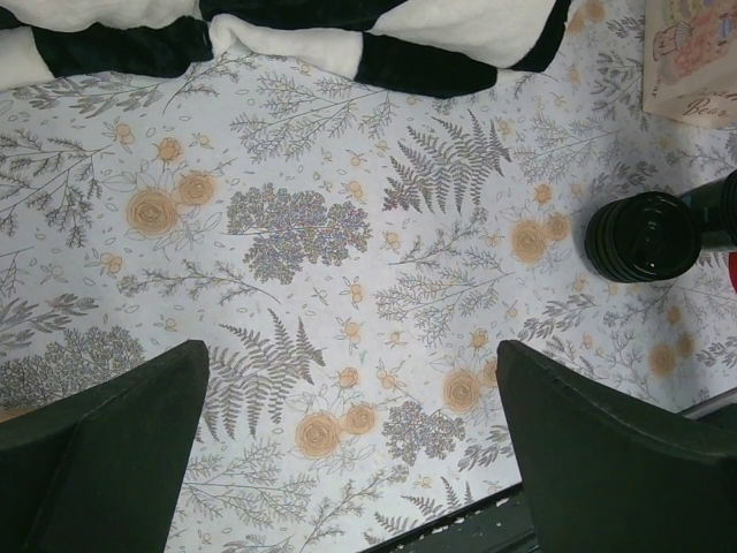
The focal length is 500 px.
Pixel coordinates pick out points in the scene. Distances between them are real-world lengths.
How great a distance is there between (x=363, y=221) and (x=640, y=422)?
1.293 ft

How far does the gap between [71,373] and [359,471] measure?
0.255 meters

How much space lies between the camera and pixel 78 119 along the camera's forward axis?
15.58 inches

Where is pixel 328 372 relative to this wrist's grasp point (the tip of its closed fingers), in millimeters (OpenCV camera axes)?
(-32, 66, 297)

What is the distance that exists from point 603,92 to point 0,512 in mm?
649

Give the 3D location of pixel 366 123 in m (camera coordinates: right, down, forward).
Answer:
(-0.002, -0.146, 0.476)

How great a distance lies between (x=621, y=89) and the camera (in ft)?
1.906

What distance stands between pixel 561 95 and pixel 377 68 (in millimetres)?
226

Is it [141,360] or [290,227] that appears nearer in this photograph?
[141,360]

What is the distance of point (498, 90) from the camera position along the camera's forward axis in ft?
1.728

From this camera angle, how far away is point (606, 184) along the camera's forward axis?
56.4 centimetres

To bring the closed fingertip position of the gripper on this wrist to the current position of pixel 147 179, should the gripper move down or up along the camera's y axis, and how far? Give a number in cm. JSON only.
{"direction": "up", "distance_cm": 10.1}

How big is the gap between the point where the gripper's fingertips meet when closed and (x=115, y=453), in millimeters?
73

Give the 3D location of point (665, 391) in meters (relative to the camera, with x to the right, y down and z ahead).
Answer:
(0.342, 0.132, 0.570)

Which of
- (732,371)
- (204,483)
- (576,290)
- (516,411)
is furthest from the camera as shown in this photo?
(732,371)

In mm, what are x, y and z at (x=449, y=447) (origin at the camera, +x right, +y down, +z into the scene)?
(78, 166, 479)

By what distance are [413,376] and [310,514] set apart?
15.4cm

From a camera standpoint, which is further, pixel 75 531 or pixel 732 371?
pixel 732 371

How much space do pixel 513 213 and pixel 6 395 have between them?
1.570 ft

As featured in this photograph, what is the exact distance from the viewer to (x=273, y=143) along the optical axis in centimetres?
44.6

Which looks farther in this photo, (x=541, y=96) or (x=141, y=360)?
(x=541, y=96)

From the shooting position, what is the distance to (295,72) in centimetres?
45.7

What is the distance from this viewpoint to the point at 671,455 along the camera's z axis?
0.067m

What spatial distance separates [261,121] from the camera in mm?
444

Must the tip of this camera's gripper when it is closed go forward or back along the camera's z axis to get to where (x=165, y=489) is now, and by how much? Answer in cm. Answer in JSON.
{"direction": "back", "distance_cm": 3.4}

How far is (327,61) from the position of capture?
45.2 centimetres

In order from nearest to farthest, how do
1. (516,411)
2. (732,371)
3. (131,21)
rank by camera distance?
(516,411) → (131,21) → (732,371)
